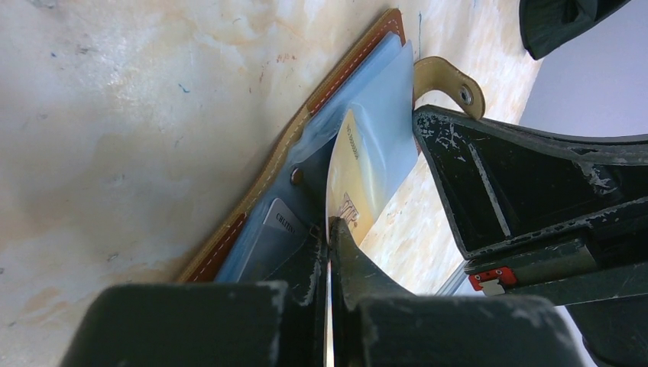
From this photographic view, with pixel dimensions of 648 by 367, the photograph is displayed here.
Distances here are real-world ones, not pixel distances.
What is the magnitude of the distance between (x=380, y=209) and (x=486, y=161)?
64 mm

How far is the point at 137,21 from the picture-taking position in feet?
0.231

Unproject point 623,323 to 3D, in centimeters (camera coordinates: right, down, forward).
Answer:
(11.0, 5.3, 12.3)

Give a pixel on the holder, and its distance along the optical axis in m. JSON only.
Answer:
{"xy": [306, 115], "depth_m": 0.121}

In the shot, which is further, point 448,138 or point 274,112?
point 448,138

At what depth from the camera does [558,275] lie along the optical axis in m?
0.127

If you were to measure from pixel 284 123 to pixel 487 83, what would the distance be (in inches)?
9.20

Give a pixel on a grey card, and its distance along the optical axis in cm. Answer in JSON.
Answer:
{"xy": [279, 229], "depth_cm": 12.9}

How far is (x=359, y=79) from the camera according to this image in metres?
0.137

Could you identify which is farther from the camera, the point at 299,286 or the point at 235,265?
the point at 235,265

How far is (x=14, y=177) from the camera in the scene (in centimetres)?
6.4

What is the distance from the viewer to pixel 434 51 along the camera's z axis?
0.183 m

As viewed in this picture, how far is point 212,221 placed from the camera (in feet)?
0.352

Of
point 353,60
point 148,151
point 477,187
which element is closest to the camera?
point 148,151

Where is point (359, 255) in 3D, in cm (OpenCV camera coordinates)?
(0.9, 2.1, 9.8)

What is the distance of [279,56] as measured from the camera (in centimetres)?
10.3

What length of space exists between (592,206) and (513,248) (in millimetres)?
33

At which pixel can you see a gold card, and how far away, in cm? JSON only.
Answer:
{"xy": [352, 179], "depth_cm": 15.5}

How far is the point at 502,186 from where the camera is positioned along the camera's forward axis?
0.151 m

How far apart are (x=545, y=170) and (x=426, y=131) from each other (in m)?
0.058
